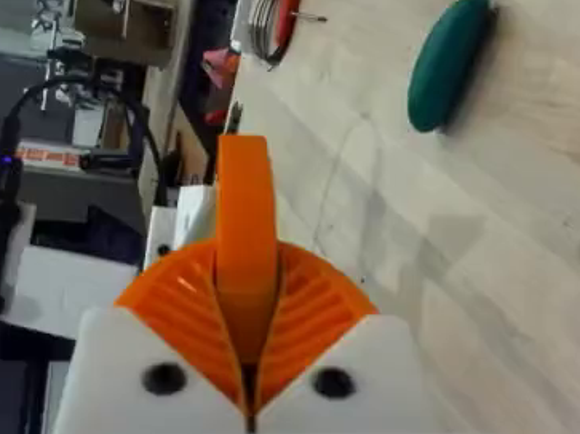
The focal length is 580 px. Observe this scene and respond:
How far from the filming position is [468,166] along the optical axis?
387 mm

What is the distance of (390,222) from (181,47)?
1.677 metres

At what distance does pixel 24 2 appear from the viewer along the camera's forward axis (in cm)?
539.6

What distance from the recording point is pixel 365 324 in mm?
133

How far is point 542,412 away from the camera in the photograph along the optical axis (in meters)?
0.312

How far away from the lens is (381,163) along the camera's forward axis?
1.597ft

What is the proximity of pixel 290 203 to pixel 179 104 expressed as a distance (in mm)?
1296

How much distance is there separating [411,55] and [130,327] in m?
0.393

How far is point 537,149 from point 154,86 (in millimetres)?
2308

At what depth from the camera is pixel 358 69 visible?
21.31 inches

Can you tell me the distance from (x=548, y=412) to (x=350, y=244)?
0.236m

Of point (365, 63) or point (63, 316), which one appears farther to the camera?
point (365, 63)

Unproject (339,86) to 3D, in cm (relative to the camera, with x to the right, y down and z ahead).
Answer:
(4.7, -12.6, 57.3)

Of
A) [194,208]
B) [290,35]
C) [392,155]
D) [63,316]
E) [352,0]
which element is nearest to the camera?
[194,208]

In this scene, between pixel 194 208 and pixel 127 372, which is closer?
pixel 127 372

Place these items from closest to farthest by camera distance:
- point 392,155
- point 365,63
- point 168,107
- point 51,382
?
point 392,155 → point 365,63 → point 168,107 → point 51,382

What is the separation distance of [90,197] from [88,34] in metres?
1.108

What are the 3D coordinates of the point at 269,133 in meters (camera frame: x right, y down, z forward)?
(-0.027, -0.107, 0.747)

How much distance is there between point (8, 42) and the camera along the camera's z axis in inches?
209.64

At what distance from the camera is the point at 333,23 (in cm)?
60.7

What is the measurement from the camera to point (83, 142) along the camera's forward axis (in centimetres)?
443.0

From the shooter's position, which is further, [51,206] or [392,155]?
[51,206]

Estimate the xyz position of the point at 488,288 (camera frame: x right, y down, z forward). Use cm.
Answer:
(11.6, 4.2, 35.8)
